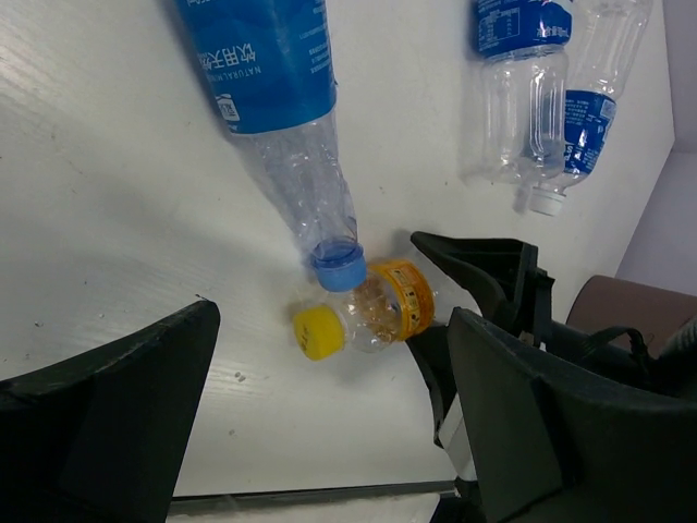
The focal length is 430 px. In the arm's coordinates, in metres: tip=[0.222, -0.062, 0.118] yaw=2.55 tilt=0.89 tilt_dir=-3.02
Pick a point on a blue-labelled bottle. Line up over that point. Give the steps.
Blue-labelled bottle: pixel (273, 88)
Where the gripper would land: (194, 243)
Offset right in the picture ~ 0.021 m
Offset up in the picture ~ 0.076 m
Picture right, in the arm's axes = (cos(yaw), sin(yaw)) = (cos(2.55), sin(2.55)) = (-0.830, 0.558)
Picture up, in the arm's axes = (-sin(yaw), cos(yaw)) = (-0.558, -0.830)
Move = offset right * picture right + offset up * picture up = 0.021 * (-0.830, 0.558) + 0.076 * (-0.558, -0.830) = (-0.060, -0.051) m
Goal = tip + move = (0.222, -0.062) + (-0.060, -0.051) = (0.162, -0.113) m
Length of the move = sqrt((-0.060)**2 + (-0.051)**2) = 0.079 m
Already lined up (within 0.02 m)? 0.079 >= 0.02, so no
